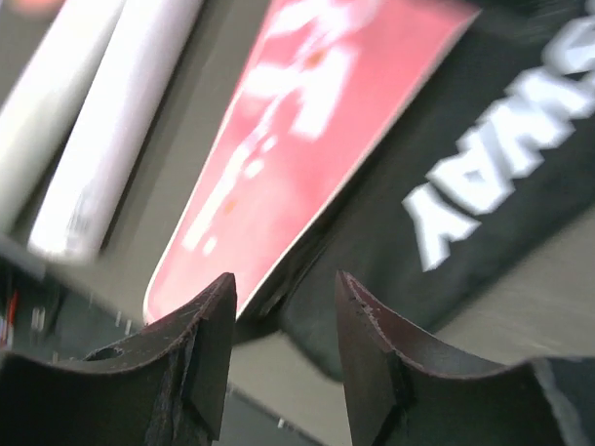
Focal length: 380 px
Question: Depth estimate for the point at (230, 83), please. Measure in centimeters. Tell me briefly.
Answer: Around 40.0 centimeters.

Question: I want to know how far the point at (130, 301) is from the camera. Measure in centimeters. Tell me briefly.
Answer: Around 39.7 centimeters.

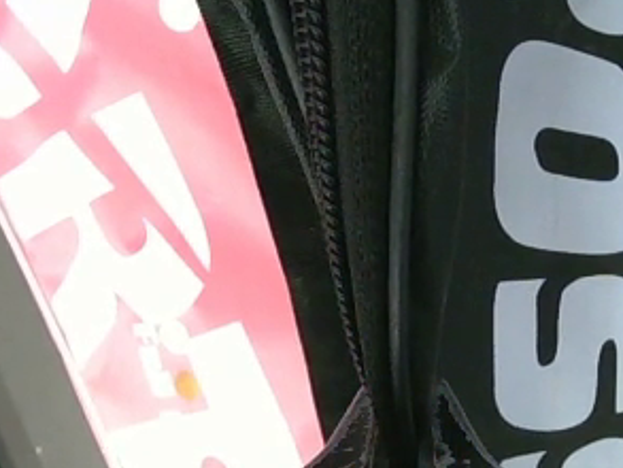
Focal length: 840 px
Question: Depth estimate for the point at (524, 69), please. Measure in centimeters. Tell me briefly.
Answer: Around 17.4 centimeters.

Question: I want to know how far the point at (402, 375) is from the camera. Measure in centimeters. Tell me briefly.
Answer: Around 11.4 centimeters.

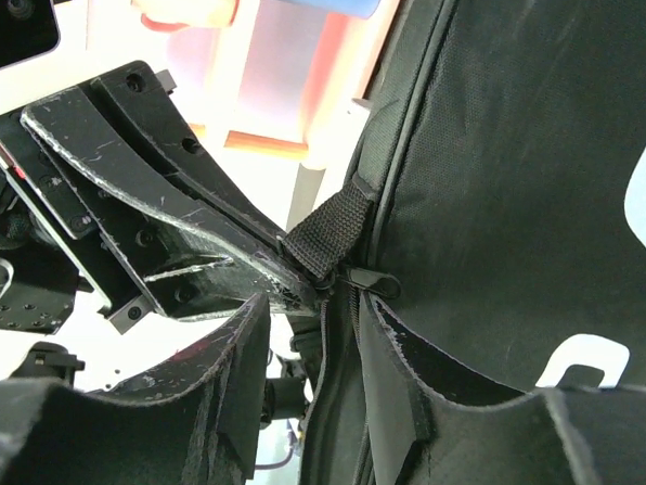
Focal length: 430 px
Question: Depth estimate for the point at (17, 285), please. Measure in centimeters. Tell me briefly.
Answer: Around 24.5 centimeters.

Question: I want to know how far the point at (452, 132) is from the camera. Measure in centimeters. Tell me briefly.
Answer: Around 11.5 centimeters.

